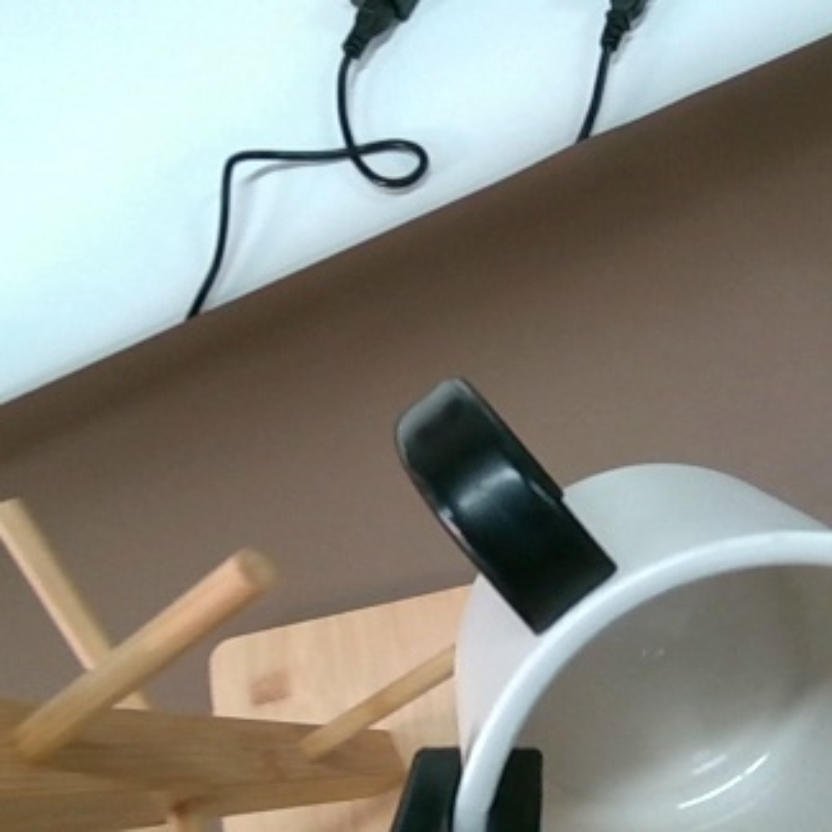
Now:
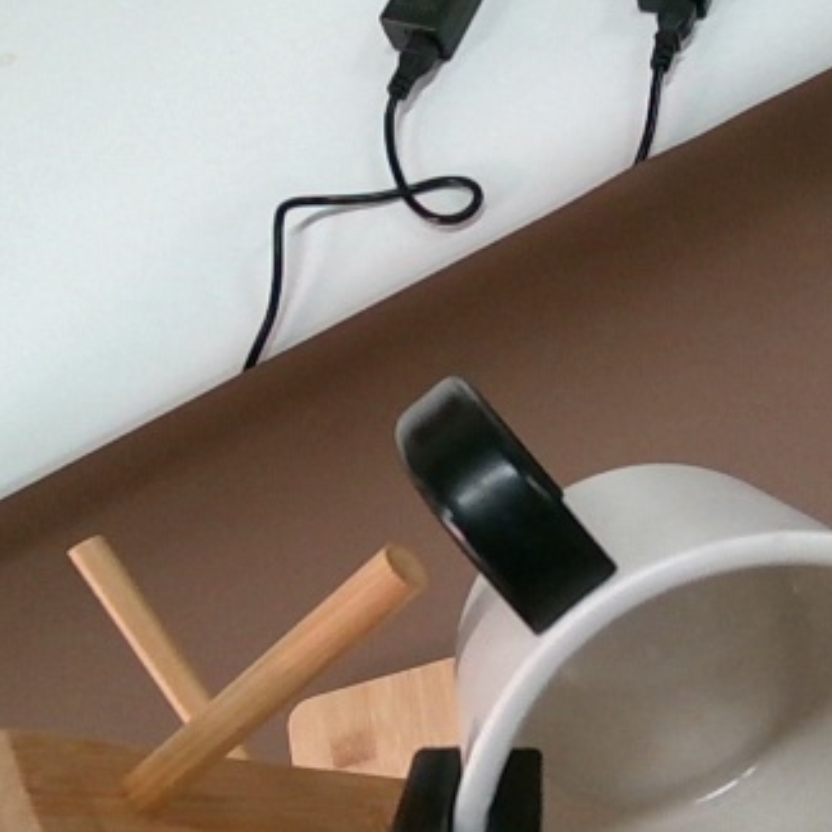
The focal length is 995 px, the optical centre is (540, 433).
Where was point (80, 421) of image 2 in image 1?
[25, 358]
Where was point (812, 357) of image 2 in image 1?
[728, 344]
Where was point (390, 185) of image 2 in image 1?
[339, 144]
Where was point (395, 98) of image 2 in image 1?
[349, 57]
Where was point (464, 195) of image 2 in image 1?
[411, 160]
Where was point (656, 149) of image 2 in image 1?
[599, 128]
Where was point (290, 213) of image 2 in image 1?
[239, 166]
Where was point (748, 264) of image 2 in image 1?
[676, 250]
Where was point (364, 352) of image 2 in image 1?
[304, 309]
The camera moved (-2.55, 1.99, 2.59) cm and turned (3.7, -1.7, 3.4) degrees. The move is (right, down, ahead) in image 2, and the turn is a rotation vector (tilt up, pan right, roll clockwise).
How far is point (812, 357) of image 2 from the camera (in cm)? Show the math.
In image 1: (728, 344)
Lens distortion: small
Corrected for the turn = (728, 344) rotated by (-3.7, 1.7, -3.4) degrees = (754, 396)
Shift in x = 754 - 812 = -58 px
Pixels from centre = 754 - 540 = 214 px
Depth = (focal length * move right - pixels from centre * move ahead) / shift = (995 * (-2.55) - 214 * 2.59) / (-58) = (-2537.25 - 554.26) / (-58) = -3091.51 / (-58) = 53.3 cm
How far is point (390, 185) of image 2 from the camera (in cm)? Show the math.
In image 1: (339, 144)
Lens distortion: small
Corrected for the turn = (339, 144) rotated by (-3.7, 1.7, -3.4) degrees = (358, 225)
Shift in y = 225 - 185 = 40 px
Pixels from centre = 225 - 433 = -208 px
Depth = (focal length * move down - pixels from centre * move ahead) / shift = (995 * 1.99 - (-208) * 2.59) / 40 = (1980.05 - (-538.72)) / 40 = 2518.77 / 40 = 63.0 cm
